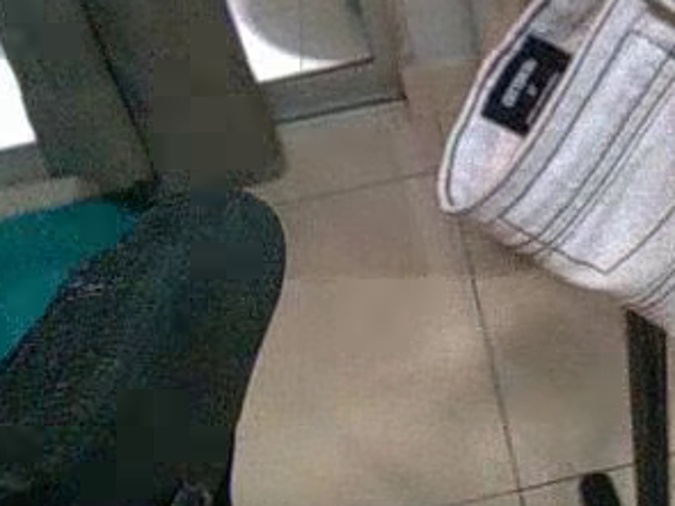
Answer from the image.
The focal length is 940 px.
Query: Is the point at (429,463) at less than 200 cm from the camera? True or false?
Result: True.
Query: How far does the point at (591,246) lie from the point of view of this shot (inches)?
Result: 10.7 in.
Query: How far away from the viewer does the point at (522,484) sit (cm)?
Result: 93.8 cm.
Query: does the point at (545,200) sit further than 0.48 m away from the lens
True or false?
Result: False.
